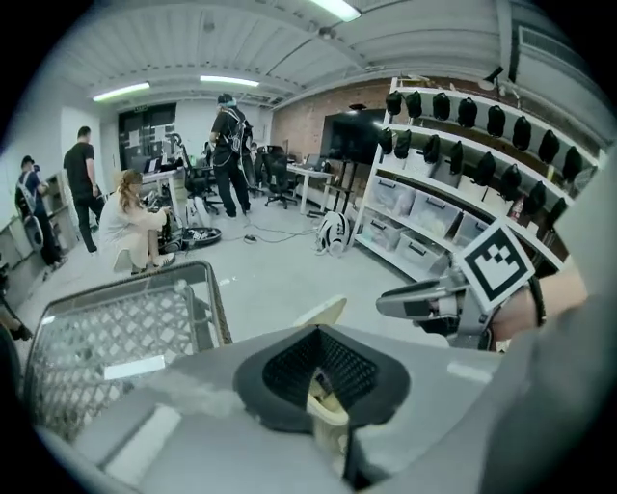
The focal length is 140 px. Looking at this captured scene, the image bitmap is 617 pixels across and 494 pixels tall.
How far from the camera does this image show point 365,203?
1.47 meters

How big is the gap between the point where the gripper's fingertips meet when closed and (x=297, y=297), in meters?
1.02

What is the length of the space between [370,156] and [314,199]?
1705 millimetres

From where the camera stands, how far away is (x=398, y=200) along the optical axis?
1164 millimetres

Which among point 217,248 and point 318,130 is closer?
point 217,248

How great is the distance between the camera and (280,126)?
334.6cm

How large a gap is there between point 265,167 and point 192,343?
8.883 feet

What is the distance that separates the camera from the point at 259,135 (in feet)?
12.31

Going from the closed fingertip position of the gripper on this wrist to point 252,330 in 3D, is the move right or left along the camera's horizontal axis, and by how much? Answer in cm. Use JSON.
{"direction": "left", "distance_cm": 38.3}

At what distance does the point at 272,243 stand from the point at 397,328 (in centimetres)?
146.3

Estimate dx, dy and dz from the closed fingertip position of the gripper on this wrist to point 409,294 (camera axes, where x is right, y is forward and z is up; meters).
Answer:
(0.116, 0.053, -0.001)

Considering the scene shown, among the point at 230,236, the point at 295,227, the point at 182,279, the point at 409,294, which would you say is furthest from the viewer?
the point at 295,227

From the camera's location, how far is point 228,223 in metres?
1.84

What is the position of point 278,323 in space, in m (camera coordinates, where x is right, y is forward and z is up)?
(-0.224, 0.873, -0.463)

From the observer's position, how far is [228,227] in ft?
5.76

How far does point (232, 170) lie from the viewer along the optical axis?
1.64 m

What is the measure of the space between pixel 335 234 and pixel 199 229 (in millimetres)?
1546

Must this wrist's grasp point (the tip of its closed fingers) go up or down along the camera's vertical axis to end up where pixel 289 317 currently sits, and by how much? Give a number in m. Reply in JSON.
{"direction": "down", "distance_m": 0.389}

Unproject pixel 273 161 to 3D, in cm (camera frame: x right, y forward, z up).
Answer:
(-63.0, 206.3, 145.6)

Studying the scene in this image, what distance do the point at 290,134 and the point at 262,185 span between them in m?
1.54

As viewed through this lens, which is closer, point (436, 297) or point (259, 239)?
point (436, 297)

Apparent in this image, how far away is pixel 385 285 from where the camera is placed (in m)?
1.32

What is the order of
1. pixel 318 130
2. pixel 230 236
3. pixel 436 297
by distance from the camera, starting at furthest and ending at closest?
pixel 318 130, pixel 230 236, pixel 436 297

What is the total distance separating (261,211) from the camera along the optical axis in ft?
7.74

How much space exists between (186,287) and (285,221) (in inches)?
78.84

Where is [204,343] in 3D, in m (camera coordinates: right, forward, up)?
(-0.173, 0.178, -0.147)
